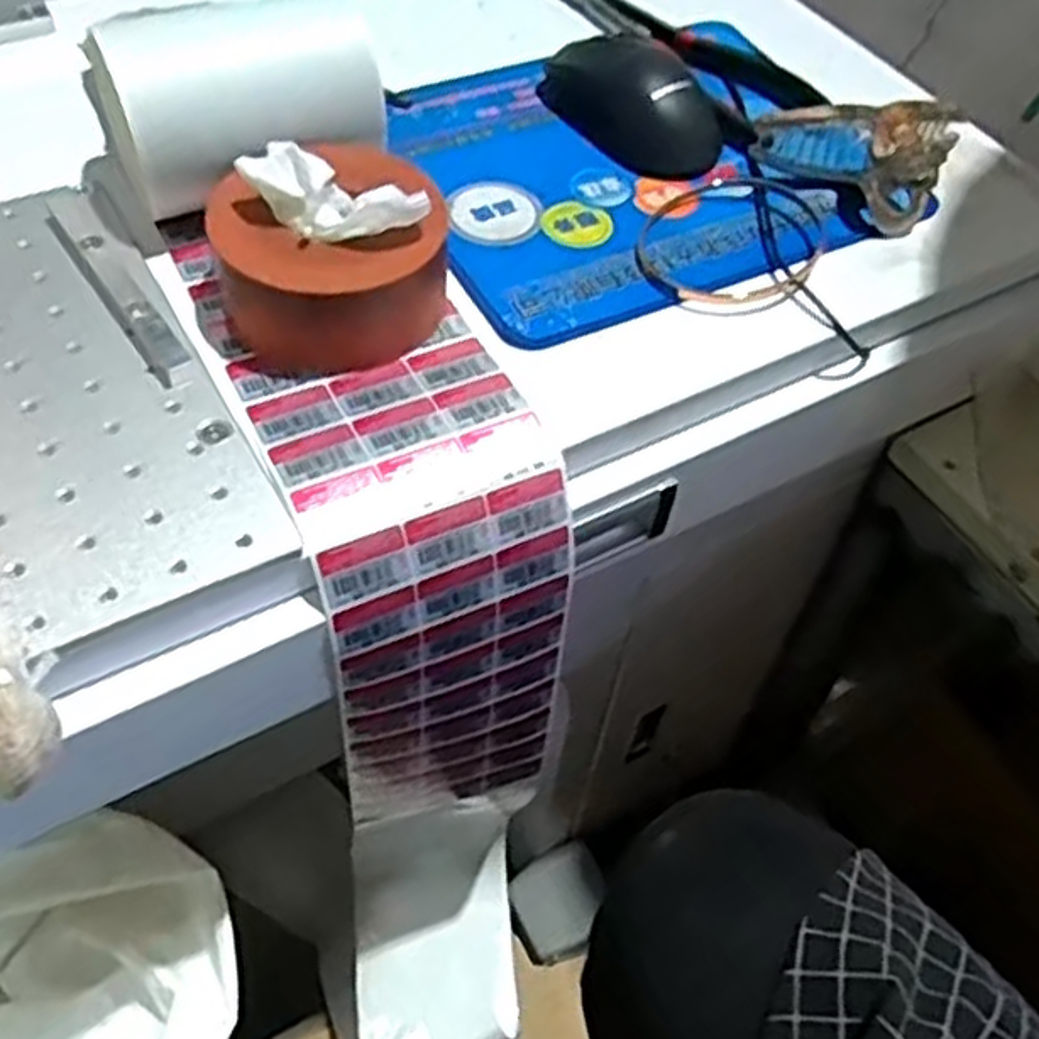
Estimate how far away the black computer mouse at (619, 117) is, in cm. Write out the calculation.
Opposite edges: (565, 46), (714, 167)
Physical span ≈ 10.3 cm
Apparent span = sqrt((714 - 565)^2 + (167 - 46)^2) = 192 px
Focal length ≈ 1030 px
Distance from the camera = focal length * physical span / apparent span = 1030 * 10.3 / 192 = 55.3 cm
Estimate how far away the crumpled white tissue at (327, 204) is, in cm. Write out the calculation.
Opposite edges: (235, 159), (414, 225)
Physical span ≈ 7.8 cm
Apparent span = sqrt((414 - 235)^2 + (225 - 159)^2) = 191 px
Distance from the camera = focal length * physical span / apparent span = 1030 * 7.8 / 191 = 42.1 cm
